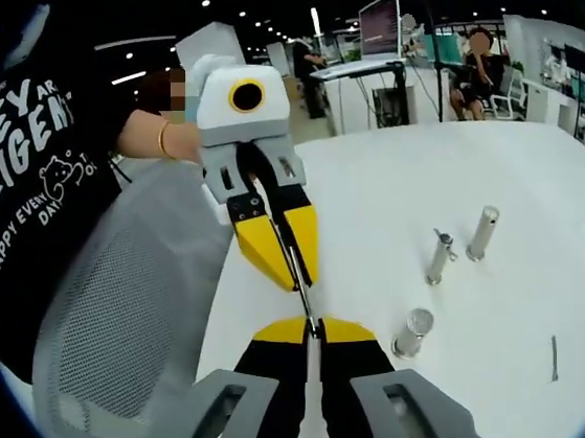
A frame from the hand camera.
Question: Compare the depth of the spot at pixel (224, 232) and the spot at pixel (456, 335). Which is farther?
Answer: That would be the spot at pixel (224, 232).

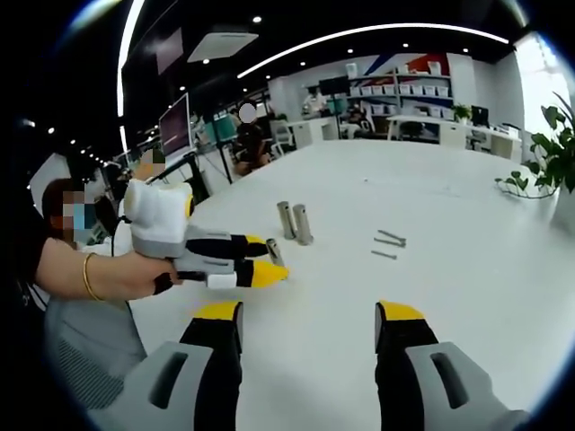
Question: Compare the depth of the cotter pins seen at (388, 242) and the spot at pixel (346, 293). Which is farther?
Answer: That would be the cotter pins seen at (388, 242).

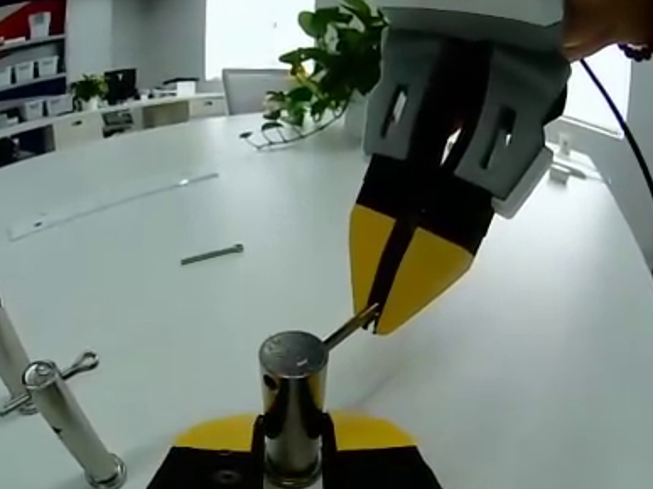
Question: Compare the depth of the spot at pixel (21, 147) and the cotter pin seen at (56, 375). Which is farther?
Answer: That would be the spot at pixel (21, 147).

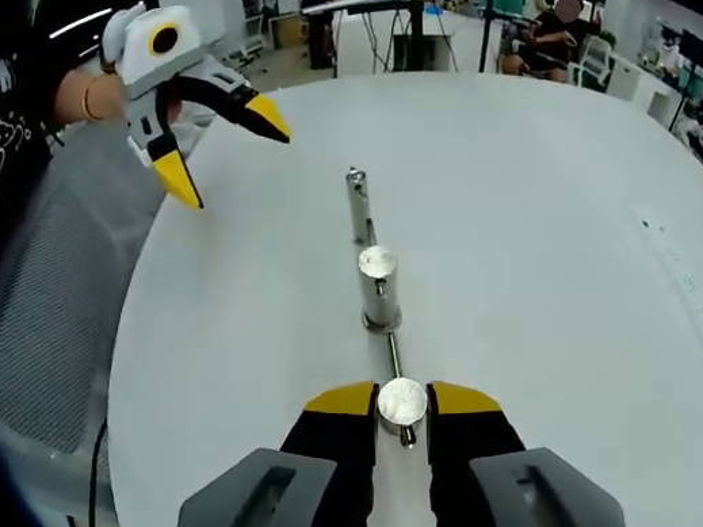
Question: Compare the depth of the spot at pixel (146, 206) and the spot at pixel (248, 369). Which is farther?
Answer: That would be the spot at pixel (146, 206).

